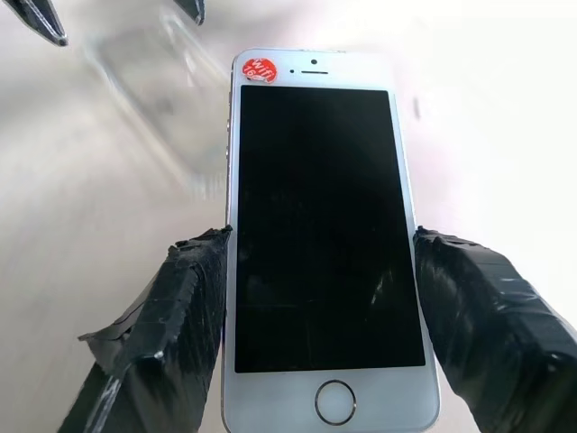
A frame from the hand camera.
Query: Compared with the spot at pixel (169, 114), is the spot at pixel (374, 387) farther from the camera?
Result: no
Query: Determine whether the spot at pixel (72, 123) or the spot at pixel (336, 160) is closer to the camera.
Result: spot at pixel (336, 160)
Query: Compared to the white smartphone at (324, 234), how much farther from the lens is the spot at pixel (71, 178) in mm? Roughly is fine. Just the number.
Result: 72
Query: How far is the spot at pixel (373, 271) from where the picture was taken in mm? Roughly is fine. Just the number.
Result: 97
